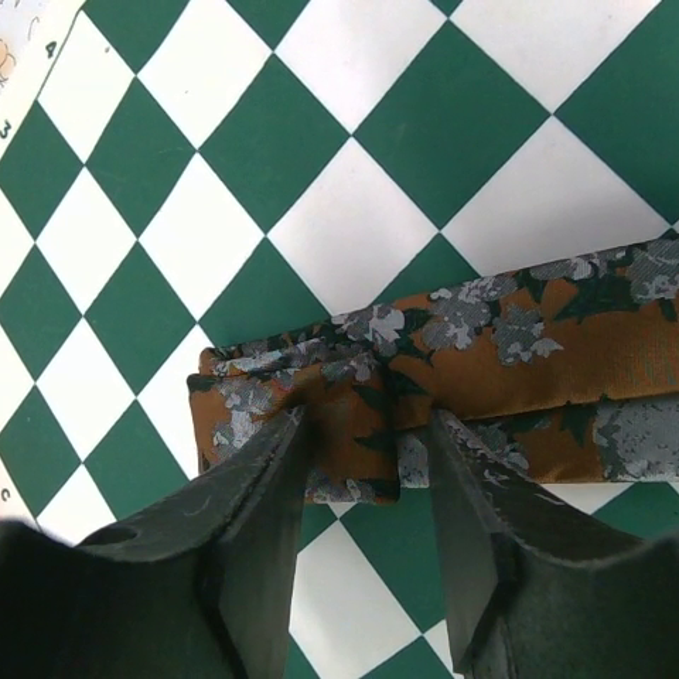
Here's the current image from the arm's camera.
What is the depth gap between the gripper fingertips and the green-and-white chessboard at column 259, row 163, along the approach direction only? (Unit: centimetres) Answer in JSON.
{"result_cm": 7.2}
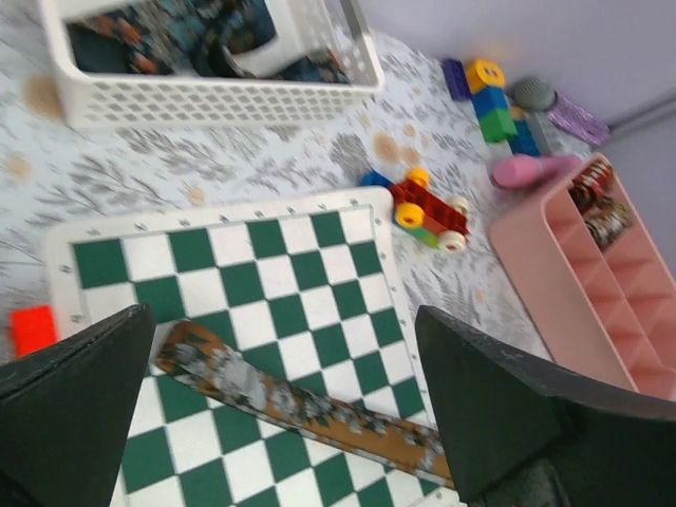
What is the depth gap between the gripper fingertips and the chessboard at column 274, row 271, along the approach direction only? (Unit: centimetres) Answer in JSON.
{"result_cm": 17.9}
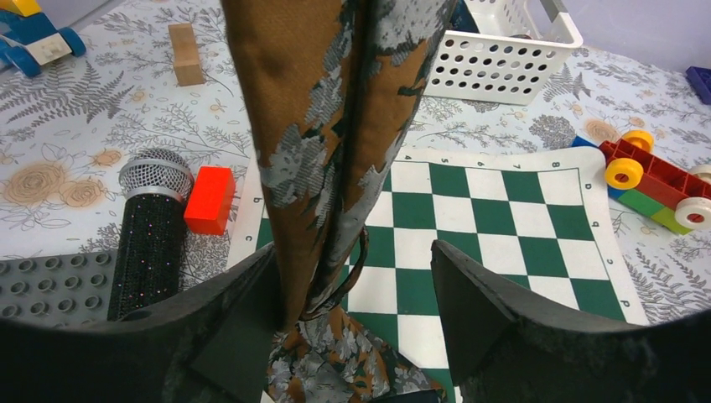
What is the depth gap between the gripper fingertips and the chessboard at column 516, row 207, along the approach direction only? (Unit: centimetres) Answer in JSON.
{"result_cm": 13.2}
